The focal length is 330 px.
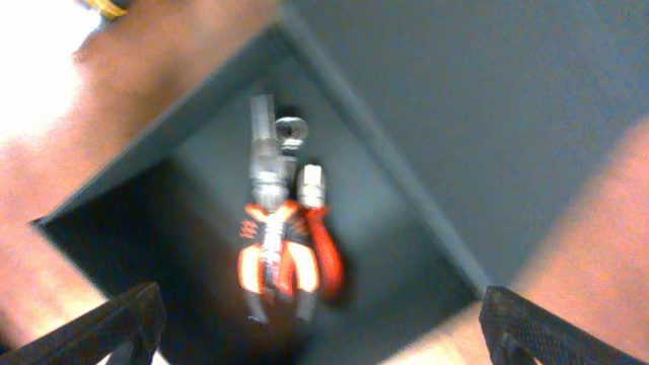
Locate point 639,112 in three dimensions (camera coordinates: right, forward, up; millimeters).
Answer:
(231, 237, 50)

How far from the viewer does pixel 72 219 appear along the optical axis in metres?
0.201

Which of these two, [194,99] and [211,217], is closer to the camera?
[194,99]

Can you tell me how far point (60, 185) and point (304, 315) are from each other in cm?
22.7

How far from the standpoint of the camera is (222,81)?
0.186 m

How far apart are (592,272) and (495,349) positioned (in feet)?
0.809

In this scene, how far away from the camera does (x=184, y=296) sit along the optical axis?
248mm

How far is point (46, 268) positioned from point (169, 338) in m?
0.159

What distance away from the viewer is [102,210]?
22.6 centimetres

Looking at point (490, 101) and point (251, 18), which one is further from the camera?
point (251, 18)

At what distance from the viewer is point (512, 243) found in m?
0.186

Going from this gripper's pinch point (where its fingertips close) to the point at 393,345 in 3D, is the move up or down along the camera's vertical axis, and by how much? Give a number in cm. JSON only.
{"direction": "down", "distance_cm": 6.9}

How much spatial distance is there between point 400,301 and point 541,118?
6.23 inches

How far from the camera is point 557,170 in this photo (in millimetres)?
205

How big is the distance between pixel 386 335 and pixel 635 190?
0.219 meters

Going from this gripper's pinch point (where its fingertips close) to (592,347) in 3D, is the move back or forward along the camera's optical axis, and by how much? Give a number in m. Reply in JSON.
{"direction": "back", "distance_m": 0.034}

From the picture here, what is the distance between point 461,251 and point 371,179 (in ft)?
0.306

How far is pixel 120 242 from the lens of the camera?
22.5 centimetres

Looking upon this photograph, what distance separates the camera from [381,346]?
21.5 cm

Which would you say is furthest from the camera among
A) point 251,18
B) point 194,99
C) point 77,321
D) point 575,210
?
point 251,18

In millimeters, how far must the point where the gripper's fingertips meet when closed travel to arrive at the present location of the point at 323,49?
118

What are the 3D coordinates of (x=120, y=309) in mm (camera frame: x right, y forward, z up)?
(-47, 76, -30)

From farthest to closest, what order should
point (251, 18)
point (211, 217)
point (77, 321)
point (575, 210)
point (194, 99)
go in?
point (211, 217), point (251, 18), point (575, 210), point (194, 99), point (77, 321)

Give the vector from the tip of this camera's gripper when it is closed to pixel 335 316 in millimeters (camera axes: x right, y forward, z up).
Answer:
(12, 180, -78)

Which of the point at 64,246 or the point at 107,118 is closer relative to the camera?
the point at 64,246

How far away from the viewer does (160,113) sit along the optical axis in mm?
251

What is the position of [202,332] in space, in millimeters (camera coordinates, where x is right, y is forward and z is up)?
(-88, 243, -112)
